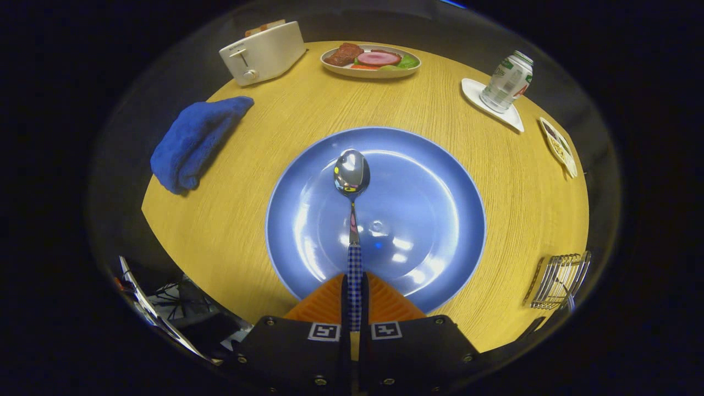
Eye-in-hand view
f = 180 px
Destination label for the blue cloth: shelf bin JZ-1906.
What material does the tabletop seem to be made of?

Light-coloured wood

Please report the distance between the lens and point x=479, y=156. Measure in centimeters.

19.2 cm

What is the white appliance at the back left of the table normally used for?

Toasting bread

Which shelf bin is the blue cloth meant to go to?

The blue cloth should go to shelf bin JZ-1906.

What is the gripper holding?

A spoon with a checked handle

